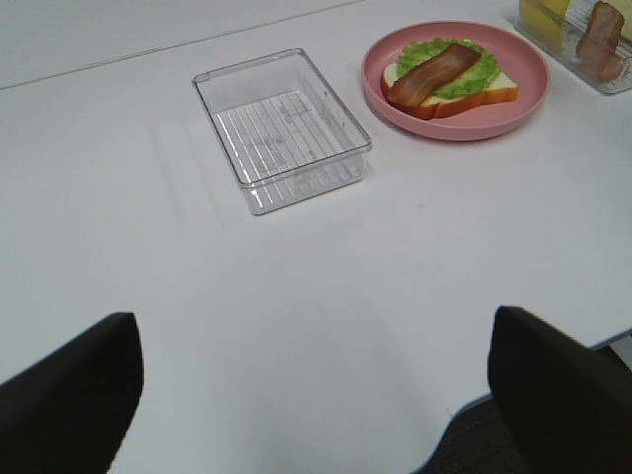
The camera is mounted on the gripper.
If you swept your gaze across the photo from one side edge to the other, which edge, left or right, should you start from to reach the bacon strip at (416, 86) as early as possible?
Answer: right
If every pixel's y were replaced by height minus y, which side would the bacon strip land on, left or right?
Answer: right
